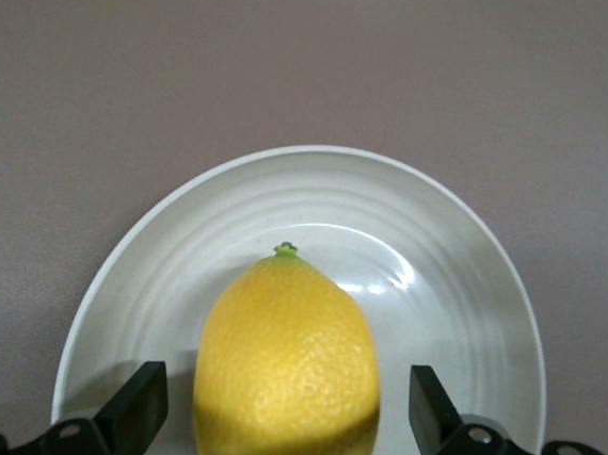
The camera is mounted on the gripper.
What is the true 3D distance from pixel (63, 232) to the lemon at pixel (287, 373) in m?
0.11m.
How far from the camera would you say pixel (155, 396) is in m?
0.14m.
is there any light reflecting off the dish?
yes, there's a bright glare on it
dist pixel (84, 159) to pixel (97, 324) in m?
0.07m.
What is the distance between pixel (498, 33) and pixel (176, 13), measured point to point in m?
0.18m.
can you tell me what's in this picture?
a yellow lemon sits on a pale round plate on a plain grey-brown surface, with two dark gripper fingers at the bottom edge.
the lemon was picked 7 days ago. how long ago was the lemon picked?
it was picked 7 days ago.
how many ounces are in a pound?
there are 16 ounces in a pound.
